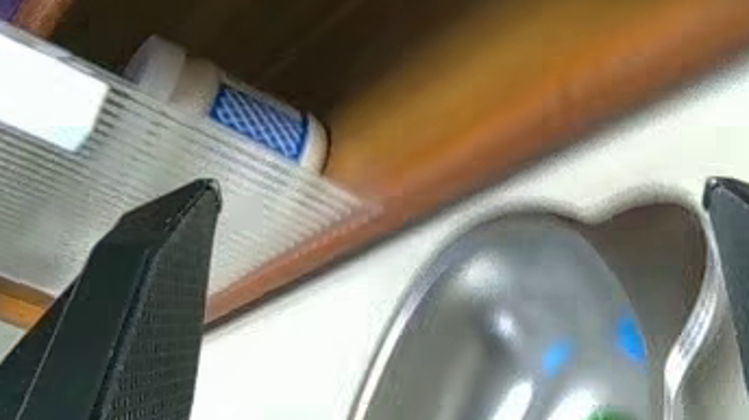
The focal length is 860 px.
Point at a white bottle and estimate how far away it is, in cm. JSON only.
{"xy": [181, 79], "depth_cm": 43.8}
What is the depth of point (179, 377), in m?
0.09
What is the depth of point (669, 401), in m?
0.18
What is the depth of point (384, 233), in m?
0.37
